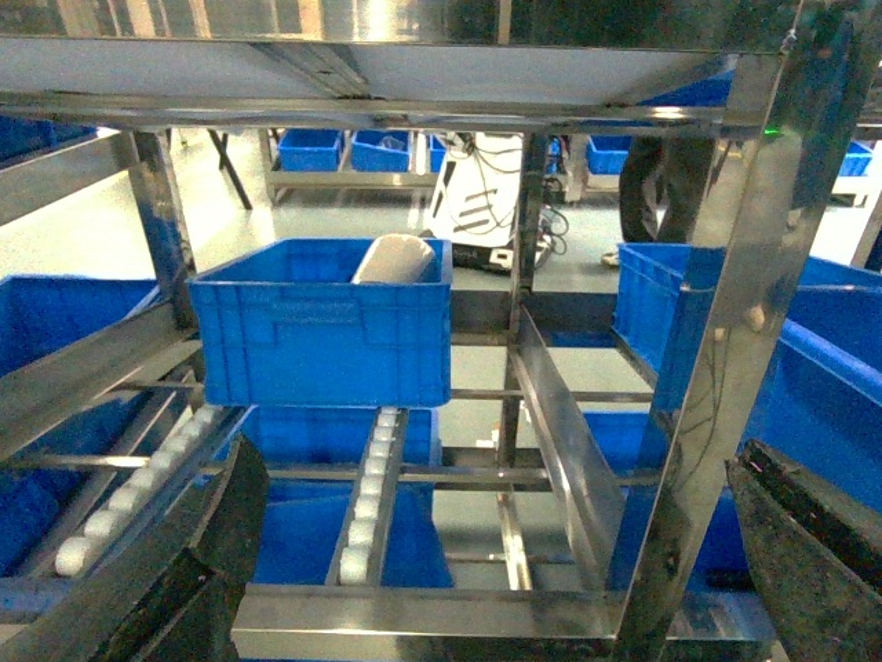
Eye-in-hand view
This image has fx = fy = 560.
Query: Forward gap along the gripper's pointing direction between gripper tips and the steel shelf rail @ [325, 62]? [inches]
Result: 10 inches
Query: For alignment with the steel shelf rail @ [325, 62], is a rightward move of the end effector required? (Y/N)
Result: N
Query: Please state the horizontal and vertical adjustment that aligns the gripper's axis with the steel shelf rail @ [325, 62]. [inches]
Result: 3 inches left, 2 inches up
